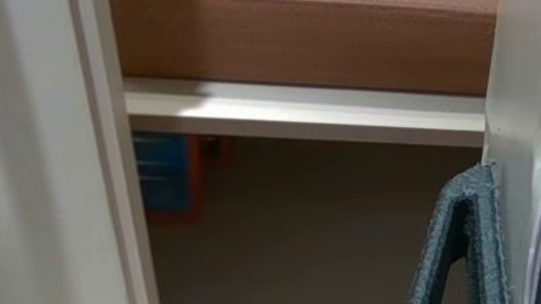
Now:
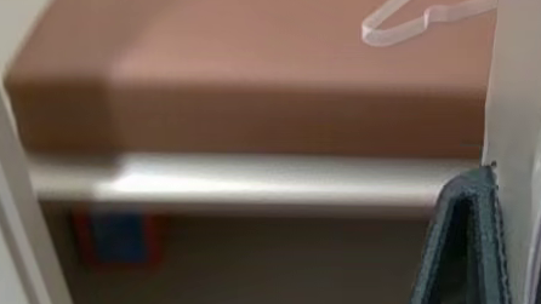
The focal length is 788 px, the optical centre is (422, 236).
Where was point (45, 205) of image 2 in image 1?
[125, 132]
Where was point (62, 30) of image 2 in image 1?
out of view
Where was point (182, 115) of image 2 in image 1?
[276, 40]
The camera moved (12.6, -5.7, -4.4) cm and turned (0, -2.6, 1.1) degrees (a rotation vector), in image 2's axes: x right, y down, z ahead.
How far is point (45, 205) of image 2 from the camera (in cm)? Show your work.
In image 1: (125, 132)
Lens distortion: small
Without the rotation = (125, 132) rotated by (0, 2.6, -1.1) degrees = (163, 139)
Shift in x = 163 − 45 = 118 px
Pixels from centre = 163 − 422 = -259 px
Depth = (focal length × move right − pixels from centre × move ahead) ÷ shift = (788 × 12.6 − (-259) × (-4.4)) ÷ 118 = (9928.8 − 1139.6) ÷ 118 = 8789.2 ÷ 118 = 74.5 cm
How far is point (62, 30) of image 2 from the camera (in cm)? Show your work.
In image 1: out of view, so can't triangulate
Estimated depth ≈ 76.6 cm
